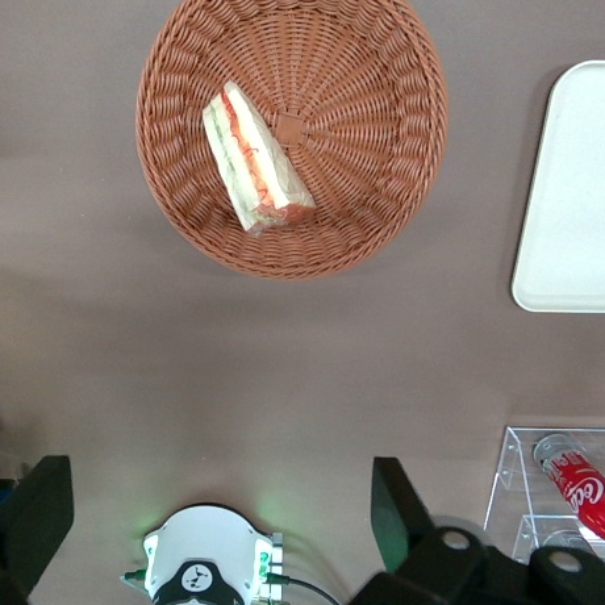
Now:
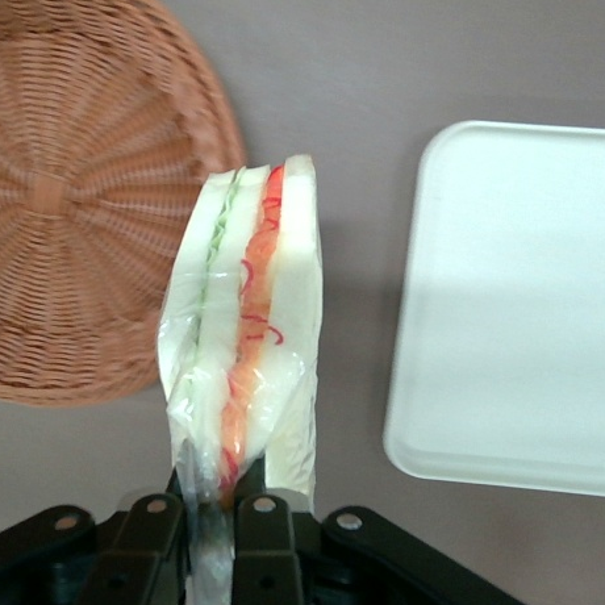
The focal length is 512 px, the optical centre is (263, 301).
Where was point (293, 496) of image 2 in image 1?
moved
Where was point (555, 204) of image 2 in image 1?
out of view
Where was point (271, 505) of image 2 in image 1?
on the gripper
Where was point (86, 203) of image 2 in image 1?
[315, 134]
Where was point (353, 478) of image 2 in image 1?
[485, 318]
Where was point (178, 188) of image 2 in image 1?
[382, 119]
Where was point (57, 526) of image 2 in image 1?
on the gripper
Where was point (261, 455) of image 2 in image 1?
moved
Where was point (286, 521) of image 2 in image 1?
on the gripper
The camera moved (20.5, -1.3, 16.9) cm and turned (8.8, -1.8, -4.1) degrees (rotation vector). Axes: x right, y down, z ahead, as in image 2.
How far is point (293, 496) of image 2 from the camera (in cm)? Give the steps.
Match in image 1: it moved, so can't triangulate
Estimated depth: about 12.8 cm
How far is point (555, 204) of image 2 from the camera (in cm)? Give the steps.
Match in image 1: out of view, so can't triangulate
Estimated depth: about 35.3 cm
